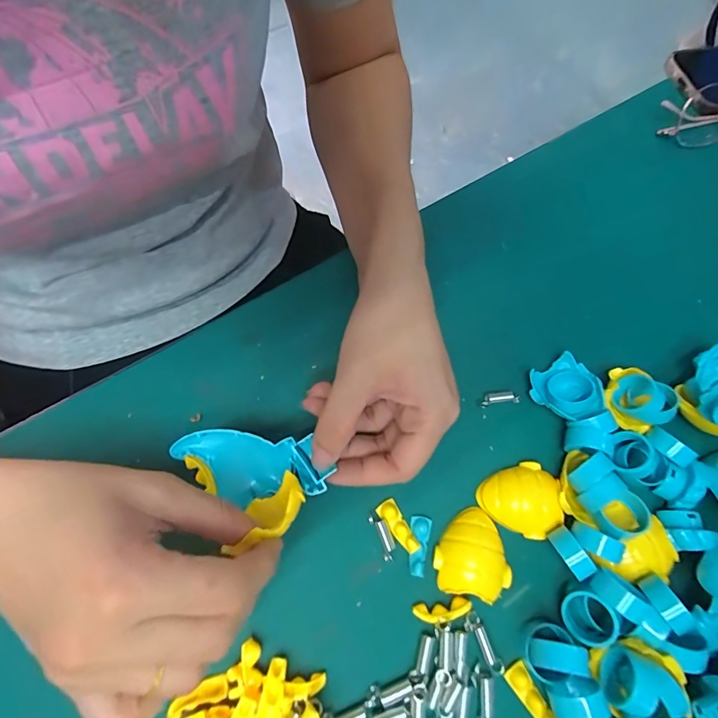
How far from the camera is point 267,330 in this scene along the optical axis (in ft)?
0.888

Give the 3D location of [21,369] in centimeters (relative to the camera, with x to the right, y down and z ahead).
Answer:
(-27.1, 0.8, 33.9)

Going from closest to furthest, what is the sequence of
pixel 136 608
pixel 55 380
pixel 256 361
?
pixel 136 608, pixel 256 361, pixel 55 380

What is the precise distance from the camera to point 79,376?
1.062 ft

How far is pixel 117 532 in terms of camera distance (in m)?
0.148

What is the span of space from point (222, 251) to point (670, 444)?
1.048 feet

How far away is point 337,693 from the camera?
20.2 centimetres

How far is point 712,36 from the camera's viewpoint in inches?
32.27

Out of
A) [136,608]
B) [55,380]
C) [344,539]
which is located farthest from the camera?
[55,380]

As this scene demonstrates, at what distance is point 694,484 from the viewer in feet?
0.761

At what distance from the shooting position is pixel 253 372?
0.259 metres

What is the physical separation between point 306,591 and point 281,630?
0.067 ft

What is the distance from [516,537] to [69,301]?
317mm

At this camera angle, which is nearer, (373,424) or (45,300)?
(373,424)

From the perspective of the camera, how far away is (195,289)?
1.058ft

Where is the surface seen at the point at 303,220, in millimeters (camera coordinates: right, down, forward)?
(-57, -141, 431)

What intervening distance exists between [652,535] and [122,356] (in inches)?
14.43

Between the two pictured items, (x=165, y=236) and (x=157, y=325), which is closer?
(x=165, y=236)

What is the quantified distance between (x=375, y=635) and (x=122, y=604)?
0.429 ft

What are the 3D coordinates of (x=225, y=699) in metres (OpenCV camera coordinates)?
(-0.062, 0.158, 0.196)

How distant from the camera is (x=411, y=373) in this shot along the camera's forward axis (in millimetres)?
203

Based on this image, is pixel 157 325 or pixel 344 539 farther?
pixel 157 325

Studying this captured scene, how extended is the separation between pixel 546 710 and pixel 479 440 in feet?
0.427
